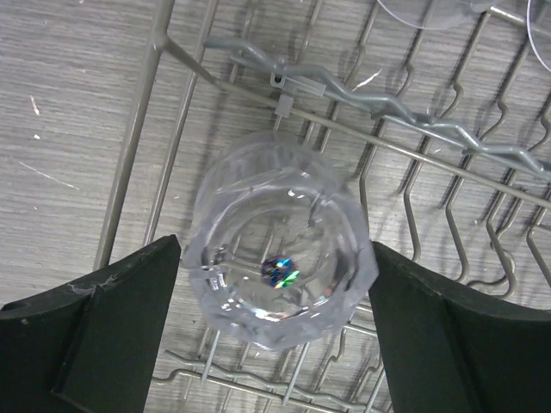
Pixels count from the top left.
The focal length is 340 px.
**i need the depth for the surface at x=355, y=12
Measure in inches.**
Approx. 7.1 inches.

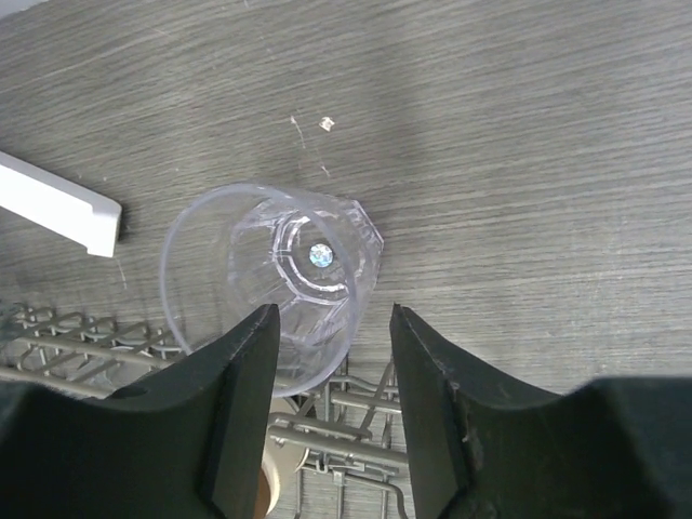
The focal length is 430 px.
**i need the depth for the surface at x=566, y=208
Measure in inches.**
Approx. 7.9 inches.

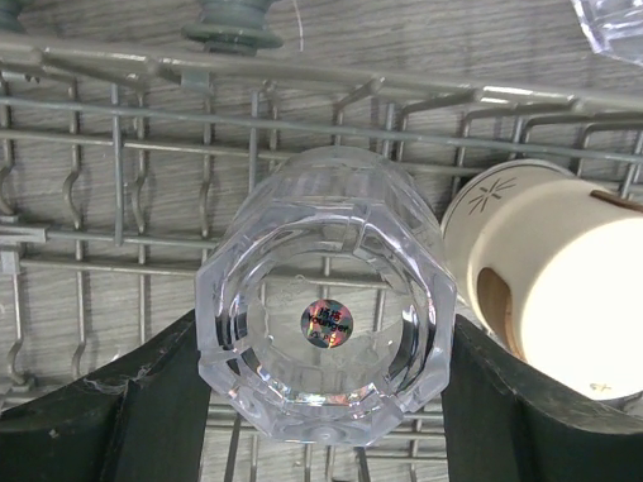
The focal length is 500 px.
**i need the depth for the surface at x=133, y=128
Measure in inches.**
Approx. 8.8 inches.

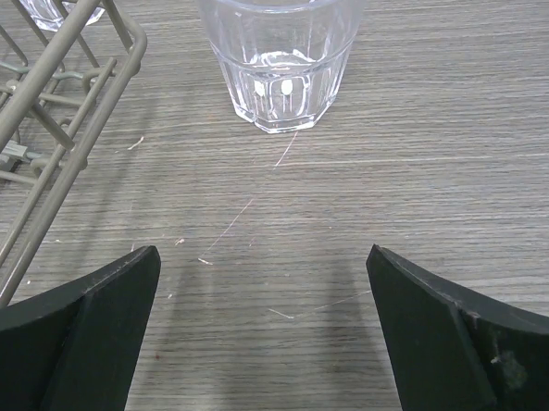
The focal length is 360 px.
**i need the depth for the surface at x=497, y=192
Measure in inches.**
Approx. 7.8 inches.

